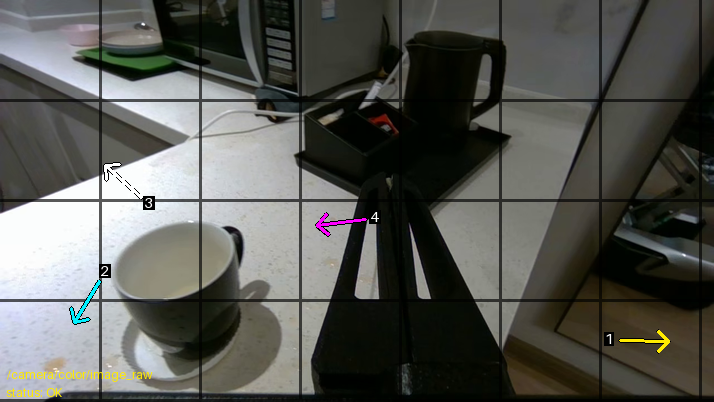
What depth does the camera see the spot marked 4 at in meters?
0.482 m.
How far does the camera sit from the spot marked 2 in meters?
0.345 m.
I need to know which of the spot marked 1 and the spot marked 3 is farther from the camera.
The spot marked 1.
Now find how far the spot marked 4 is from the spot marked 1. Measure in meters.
1.424 m.
